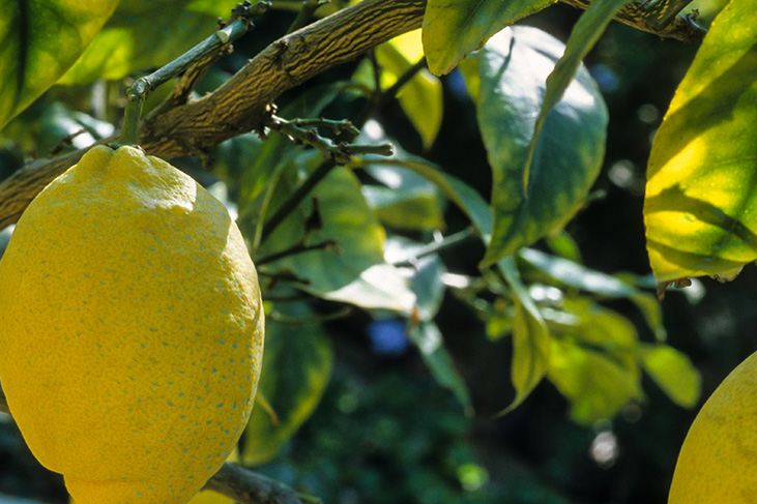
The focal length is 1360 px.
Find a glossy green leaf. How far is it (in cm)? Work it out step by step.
Location: (554, 138)
Edge pixels: (532, 29), (536, 237)
Apparent span = √((536 - 532)² + (237 - 29)²) = 208 px
True span ≈ 6.8 cm
Depth = focal length · true span / apparent span = 1360 · 6.8 / 208 = 44.5 cm
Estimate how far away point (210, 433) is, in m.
0.334
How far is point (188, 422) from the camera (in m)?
0.330
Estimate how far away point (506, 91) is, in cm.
44.4
